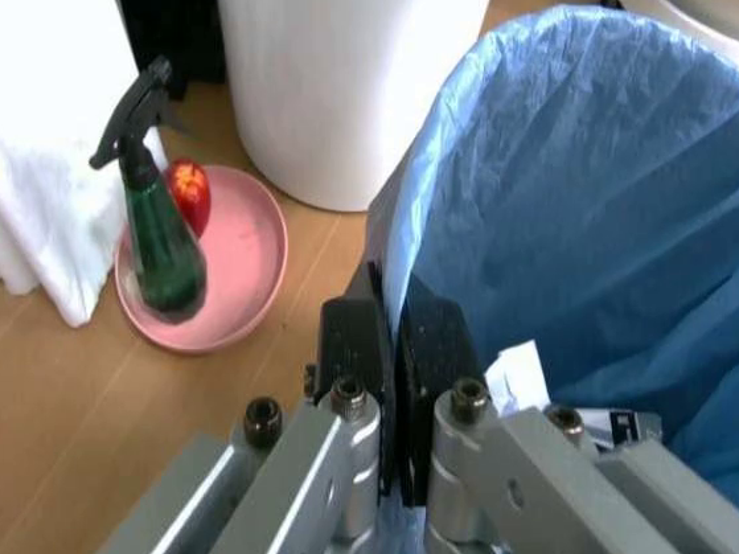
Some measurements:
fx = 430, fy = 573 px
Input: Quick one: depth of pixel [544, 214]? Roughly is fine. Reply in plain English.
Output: Pixel [544, 214] is at a depth of 22 centimeters.
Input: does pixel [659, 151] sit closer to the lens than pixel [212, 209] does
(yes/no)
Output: yes
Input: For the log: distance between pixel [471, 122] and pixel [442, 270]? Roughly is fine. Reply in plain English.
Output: Between pixel [471, 122] and pixel [442, 270], the distance is 7 centimeters.
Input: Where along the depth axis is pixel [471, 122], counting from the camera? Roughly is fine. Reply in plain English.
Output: In camera coordinates, pixel [471, 122] has a depth of 17 centimeters.
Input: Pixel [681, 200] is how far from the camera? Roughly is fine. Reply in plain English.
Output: The camera is separated from pixel [681, 200] by 21 centimeters.
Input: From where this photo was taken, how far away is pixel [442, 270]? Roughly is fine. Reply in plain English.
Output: Looking through the camera, pixel [442, 270] is about 22 centimeters away.
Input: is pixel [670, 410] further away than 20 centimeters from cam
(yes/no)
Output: yes
